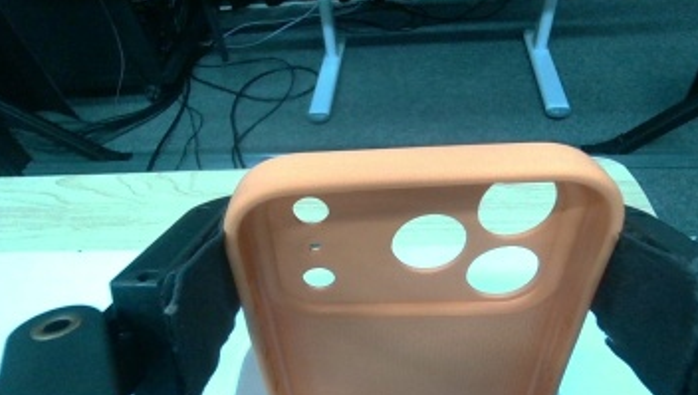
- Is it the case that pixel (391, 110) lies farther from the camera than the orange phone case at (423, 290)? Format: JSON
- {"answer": true}
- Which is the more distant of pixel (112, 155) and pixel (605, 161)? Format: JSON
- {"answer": "pixel (112, 155)"}
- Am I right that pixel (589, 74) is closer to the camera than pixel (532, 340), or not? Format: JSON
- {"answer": false}
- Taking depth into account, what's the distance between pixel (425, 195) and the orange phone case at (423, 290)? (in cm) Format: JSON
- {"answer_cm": 2.4}
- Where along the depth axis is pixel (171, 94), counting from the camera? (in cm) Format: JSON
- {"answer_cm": 156.6}
